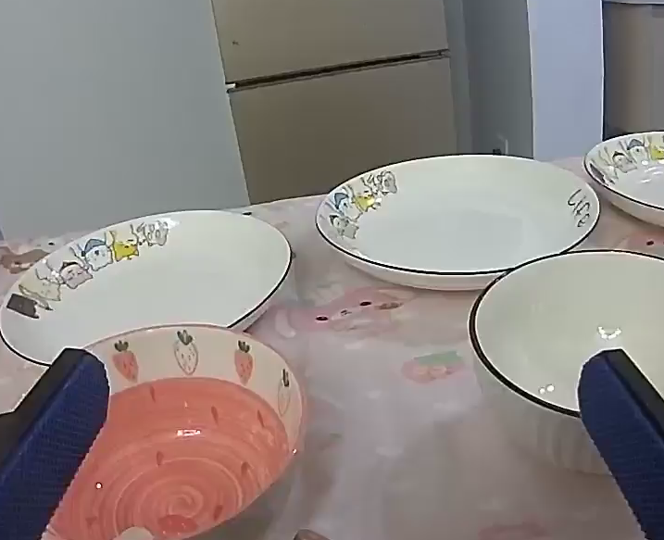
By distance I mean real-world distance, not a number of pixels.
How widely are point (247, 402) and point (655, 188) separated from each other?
401mm

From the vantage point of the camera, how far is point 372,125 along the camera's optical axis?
1.281 m

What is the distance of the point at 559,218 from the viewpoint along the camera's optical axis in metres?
0.388

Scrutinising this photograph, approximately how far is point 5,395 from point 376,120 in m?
1.107

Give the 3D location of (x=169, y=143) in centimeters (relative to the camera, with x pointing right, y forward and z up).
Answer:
(-52.5, 173.9, 39.6)

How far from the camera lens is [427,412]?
0.261m

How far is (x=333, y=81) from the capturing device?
1.219m

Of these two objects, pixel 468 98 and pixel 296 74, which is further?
pixel 468 98

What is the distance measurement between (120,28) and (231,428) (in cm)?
163.5

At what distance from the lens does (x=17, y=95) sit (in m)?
1.575

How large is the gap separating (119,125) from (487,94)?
117.4cm

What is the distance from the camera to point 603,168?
0.454 m

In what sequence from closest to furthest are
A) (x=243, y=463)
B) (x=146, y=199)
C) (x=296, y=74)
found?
1. (x=243, y=463)
2. (x=296, y=74)
3. (x=146, y=199)

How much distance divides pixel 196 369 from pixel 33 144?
1.745 metres

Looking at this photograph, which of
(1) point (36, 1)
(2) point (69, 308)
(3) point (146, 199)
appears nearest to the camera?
(2) point (69, 308)

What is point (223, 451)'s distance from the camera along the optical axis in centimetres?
24.1

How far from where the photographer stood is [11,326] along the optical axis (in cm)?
33.7

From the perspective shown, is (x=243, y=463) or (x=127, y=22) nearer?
(x=243, y=463)

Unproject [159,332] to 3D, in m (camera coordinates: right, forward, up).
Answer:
(-0.077, 0.246, -0.029)

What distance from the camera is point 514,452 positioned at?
0.231 m

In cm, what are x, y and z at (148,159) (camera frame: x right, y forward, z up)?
(-59.7, 175.4, 34.5)

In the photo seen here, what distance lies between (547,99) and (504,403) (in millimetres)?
1406

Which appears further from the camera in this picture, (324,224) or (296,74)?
(296,74)
